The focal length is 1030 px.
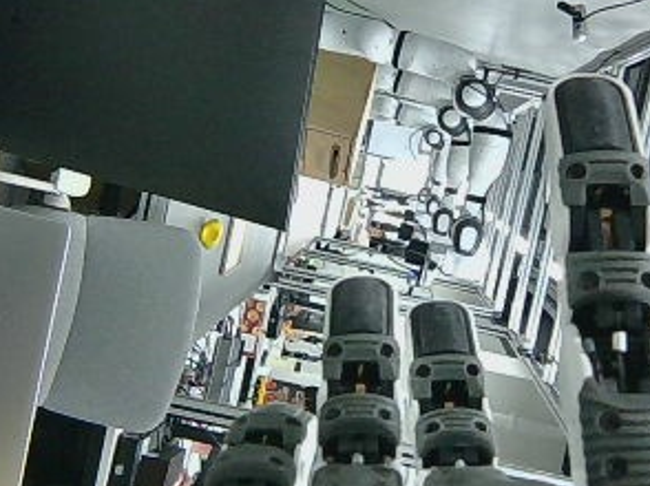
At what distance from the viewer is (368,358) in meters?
0.233

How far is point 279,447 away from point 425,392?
52 millimetres

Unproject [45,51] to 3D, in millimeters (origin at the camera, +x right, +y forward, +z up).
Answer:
(-229, 856, 157)

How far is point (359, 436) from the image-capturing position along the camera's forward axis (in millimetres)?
216

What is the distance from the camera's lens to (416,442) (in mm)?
225

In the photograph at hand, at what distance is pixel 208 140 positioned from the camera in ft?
2.771

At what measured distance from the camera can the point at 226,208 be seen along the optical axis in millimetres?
874

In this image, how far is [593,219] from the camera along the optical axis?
0.657 feet

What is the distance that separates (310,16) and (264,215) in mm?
179

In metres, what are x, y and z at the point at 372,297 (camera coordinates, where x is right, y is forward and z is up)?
(0.012, 0.258, -0.014)

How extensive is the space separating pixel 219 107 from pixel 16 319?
0.319 meters

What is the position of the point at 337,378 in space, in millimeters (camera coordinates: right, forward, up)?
(3, 230, -30)

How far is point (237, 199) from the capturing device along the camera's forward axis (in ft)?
2.834

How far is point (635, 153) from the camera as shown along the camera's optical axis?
0.211 m

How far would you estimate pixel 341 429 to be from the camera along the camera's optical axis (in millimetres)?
218

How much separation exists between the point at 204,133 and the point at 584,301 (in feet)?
2.209

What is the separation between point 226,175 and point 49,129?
0.163 m
